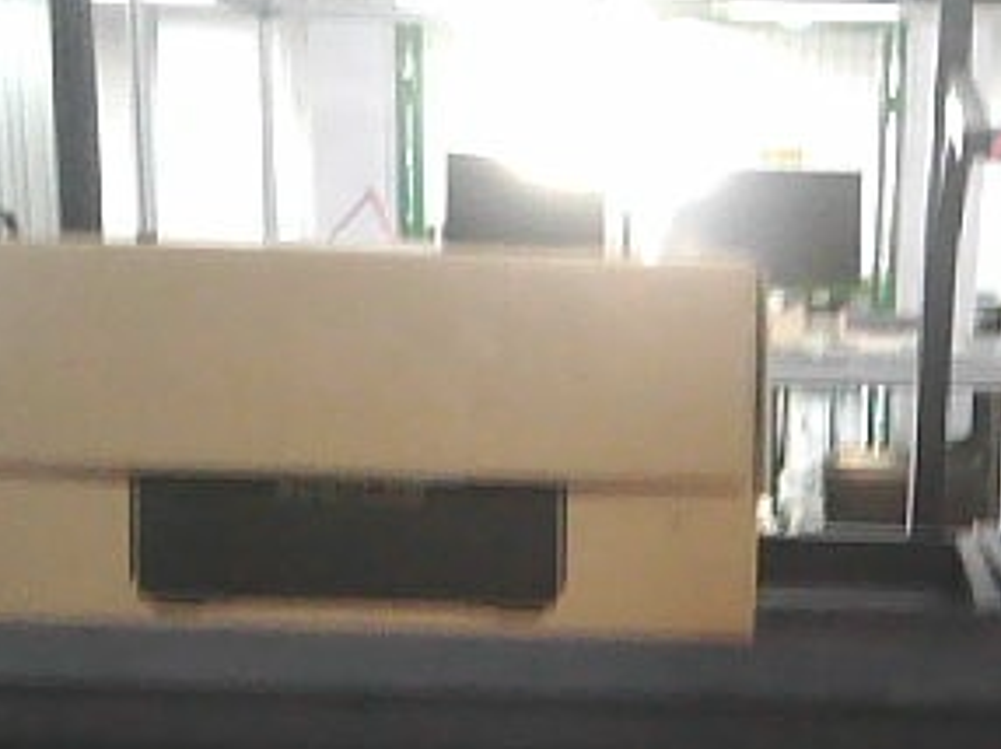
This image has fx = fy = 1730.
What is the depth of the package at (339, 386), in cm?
98.9
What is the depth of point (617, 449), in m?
0.987
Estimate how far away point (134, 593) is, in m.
1.000
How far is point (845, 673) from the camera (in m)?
0.988
